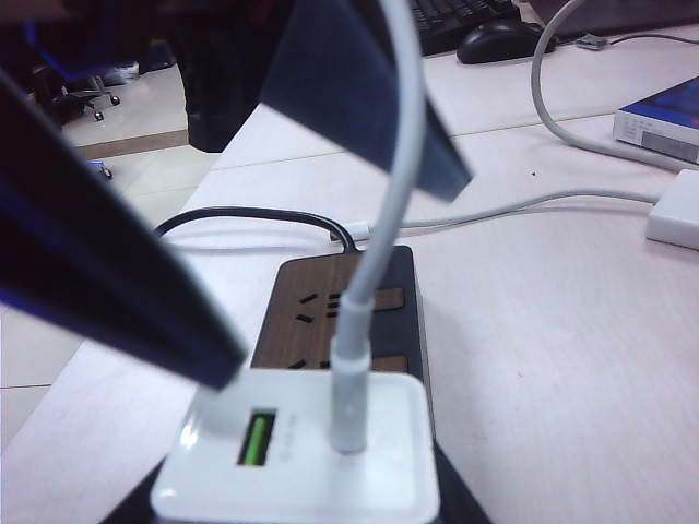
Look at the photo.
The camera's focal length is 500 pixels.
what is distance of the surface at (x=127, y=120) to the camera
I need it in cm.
about 298.1 centimeters
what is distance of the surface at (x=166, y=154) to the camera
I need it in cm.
about 253.2 centimeters
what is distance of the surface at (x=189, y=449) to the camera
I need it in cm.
about 8.2 centimeters
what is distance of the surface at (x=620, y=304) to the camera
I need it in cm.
about 23.8 centimeters
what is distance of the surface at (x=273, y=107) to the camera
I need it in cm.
about 15.1 centimeters
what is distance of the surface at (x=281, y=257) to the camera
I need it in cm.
about 32.8 centimeters
